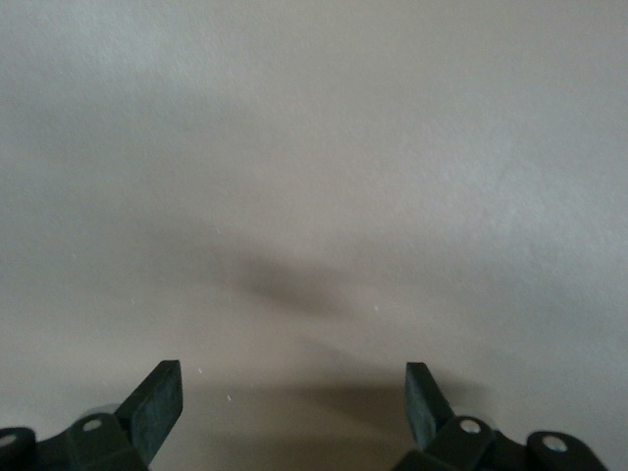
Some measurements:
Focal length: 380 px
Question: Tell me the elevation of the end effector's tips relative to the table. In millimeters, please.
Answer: 67mm

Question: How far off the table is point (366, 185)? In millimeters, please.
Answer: 0mm

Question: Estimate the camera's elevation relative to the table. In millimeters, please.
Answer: 214mm

